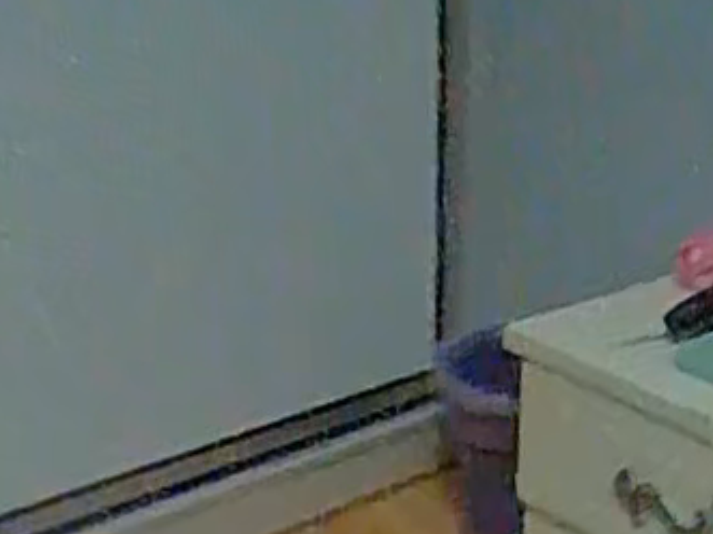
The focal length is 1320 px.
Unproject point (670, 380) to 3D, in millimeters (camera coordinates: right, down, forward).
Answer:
(325, 117, 1343)

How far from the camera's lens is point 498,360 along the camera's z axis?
133.4cm

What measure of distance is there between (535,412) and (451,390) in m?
0.115

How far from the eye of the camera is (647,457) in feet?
4.064

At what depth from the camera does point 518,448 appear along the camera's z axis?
138.8cm

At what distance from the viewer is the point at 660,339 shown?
1.348m

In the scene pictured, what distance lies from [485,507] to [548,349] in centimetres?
24.2

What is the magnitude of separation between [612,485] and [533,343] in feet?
0.530

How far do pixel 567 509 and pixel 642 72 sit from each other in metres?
0.763

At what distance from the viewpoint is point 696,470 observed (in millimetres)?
1217

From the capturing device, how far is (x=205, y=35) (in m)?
0.326

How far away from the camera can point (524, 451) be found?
4.449 ft

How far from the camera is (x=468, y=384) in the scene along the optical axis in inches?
55.48

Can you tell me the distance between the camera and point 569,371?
4.160ft

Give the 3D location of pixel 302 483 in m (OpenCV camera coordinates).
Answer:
(-0.068, 0.280, 1.734)

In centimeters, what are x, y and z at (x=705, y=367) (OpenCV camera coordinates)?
(34.9, 10.0, 129.5)

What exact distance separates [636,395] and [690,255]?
0.159 metres
